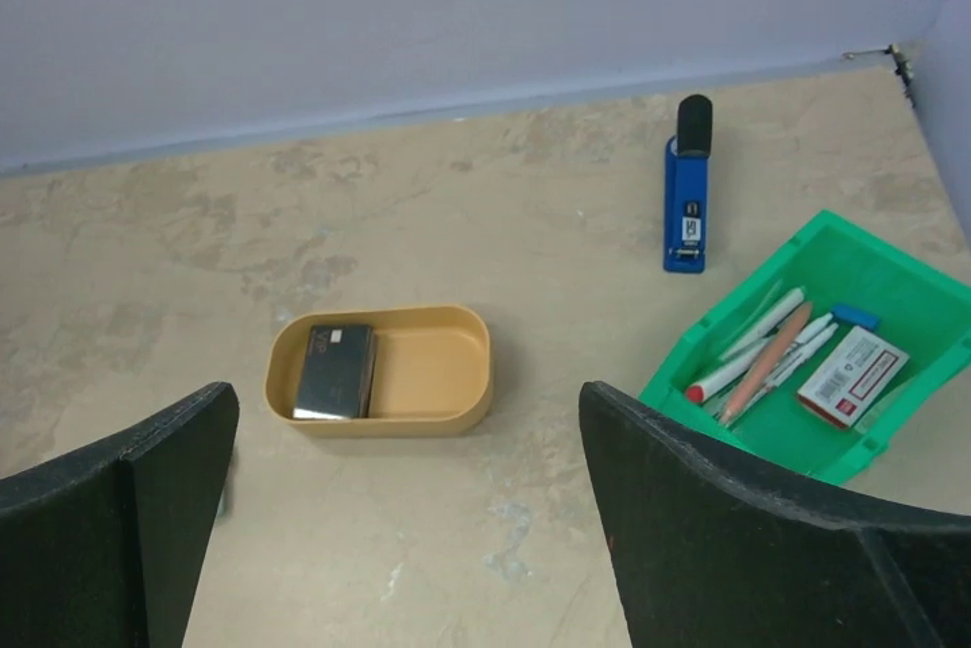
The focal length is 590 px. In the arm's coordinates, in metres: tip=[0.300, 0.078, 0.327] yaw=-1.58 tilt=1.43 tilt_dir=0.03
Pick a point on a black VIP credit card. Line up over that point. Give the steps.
Black VIP credit card: pixel (332, 398)
Going straight down, the gripper lands at: (525, 571)
Error right in the image ≈ -0.141 m
Error up in the image ≈ 0.134 m
Image right, in the arm's axes = (cos(yaw), sin(yaw)) = (cos(-1.58), sin(-1.58)) = (-0.009, -1.000)
Image up, in the arm's axes = (-sin(yaw), cos(yaw)) = (1.000, -0.009)
Move = error right × image right + error up × image up = -0.141 × (-0.009, -1.000) + 0.134 × (1.000, -0.009) = (0.135, 0.140) m
Target = tip + move = (0.300, 0.078) + (0.135, 0.140) = (0.435, 0.218) m
Distance to move = √(0.135² + 0.140²) = 0.194 m
Already lined up (within 0.02 m)? 0.194 ≥ 0.02, so no
